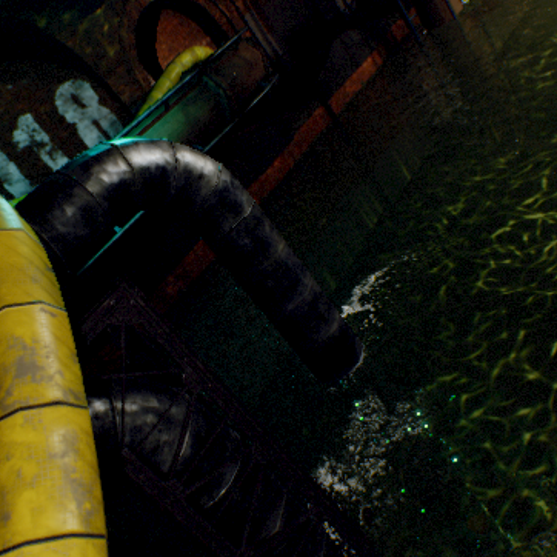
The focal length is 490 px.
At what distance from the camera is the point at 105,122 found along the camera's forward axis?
11556 mm

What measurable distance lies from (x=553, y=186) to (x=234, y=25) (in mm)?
9435

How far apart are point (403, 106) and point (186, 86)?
8.82m

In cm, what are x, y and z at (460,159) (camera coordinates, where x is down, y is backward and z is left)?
(-355, -1564, -526)

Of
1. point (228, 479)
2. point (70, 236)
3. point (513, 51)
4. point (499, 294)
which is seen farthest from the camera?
point (513, 51)

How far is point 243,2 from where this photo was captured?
14.3m

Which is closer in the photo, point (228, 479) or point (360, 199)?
point (228, 479)

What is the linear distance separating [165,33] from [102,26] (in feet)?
41.4

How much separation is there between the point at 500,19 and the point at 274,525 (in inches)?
843

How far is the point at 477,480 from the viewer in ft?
27.2

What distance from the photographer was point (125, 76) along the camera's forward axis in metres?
11.7

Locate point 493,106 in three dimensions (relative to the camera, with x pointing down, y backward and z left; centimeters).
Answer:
(-482, -1490, -587)

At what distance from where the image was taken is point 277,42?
15280mm

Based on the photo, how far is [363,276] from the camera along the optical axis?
13.2m

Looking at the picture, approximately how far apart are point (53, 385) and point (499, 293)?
10724mm

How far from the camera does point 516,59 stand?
61.8ft

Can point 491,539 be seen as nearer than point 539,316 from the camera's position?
Yes

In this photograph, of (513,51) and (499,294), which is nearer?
(499,294)

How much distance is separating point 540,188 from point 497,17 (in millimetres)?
9796

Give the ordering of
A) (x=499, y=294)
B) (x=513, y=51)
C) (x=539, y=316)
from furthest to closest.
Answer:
(x=513, y=51), (x=499, y=294), (x=539, y=316)

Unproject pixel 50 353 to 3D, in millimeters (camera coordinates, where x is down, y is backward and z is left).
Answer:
(308, -1908, 947)

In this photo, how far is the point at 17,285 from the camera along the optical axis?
2.05 m

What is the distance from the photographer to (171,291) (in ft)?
32.7
